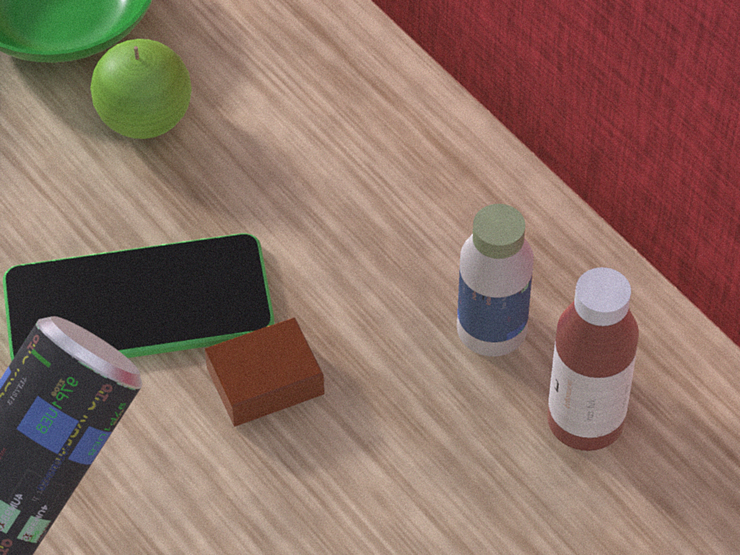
Query: What's the range from the camera to pixel (134, 412) (m)? Round it.
Result: 1.4 metres
Query: What's the range from the camera to the phone near (147, 295) (m)? Round it.
Result: 1.4 metres
Query: What's the range from the camera to the bottle near (495, 282) (m)? Round it.
Result: 1.3 metres
Query: What's the range from the camera to the block near (264, 371) (m)? Round it.
Result: 1.4 metres
Query: What's the range from the camera to pixel (165, 284) (m)? Round it.
Result: 1.4 metres
